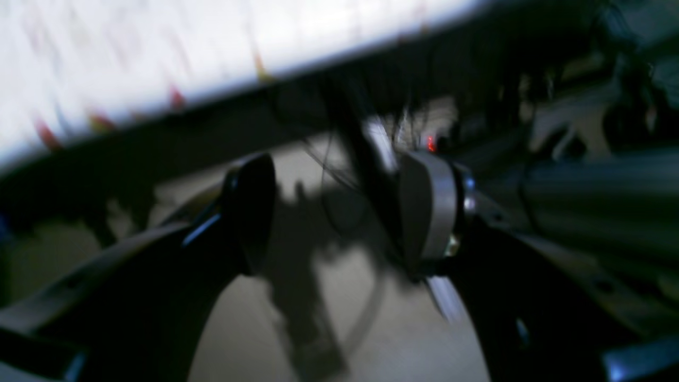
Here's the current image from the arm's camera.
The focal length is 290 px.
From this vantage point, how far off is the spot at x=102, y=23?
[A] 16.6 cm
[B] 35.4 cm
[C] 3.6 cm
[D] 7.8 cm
A
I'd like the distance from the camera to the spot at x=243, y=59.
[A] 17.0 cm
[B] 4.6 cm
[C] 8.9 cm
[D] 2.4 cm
A
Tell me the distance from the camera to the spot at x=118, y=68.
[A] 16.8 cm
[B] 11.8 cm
A
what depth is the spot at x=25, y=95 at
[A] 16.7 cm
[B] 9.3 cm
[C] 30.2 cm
A
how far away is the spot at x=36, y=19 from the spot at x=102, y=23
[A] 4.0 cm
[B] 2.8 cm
A
